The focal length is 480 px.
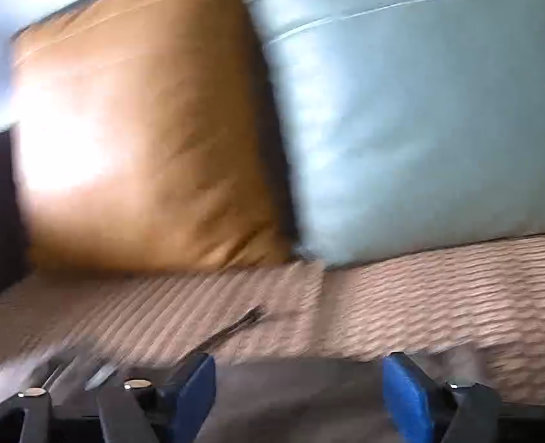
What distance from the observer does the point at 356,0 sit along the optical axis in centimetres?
48.2

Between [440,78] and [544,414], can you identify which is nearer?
[544,414]

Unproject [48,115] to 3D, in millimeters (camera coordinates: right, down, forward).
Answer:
(-331, -160, 639)

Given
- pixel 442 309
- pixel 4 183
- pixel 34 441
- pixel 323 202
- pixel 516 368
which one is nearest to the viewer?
pixel 34 441

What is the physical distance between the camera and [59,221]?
66.6 cm

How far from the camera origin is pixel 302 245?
2.001 ft

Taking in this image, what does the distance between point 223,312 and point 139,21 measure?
0.382 m

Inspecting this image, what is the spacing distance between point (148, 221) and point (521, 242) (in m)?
0.452

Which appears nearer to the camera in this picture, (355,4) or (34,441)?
(34,441)

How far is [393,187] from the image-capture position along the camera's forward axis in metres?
0.519

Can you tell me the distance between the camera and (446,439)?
2.71 inches

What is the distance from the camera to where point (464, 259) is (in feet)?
1.528

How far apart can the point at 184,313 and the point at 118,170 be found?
22.2cm

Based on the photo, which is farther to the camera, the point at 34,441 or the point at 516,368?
the point at 516,368

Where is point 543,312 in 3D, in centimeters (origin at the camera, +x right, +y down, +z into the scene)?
(21.7, 7.1, 33.3)

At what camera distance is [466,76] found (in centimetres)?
46.1

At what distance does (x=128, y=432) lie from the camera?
74mm

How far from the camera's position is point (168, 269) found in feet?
2.058

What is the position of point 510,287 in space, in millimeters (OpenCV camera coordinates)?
(212, 57, 385)

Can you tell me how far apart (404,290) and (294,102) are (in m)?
0.253

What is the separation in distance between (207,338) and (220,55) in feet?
1.137

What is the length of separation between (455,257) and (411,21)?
0.845ft

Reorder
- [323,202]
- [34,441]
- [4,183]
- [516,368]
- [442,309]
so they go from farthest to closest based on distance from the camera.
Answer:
[4,183] → [323,202] → [442,309] → [516,368] → [34,441]
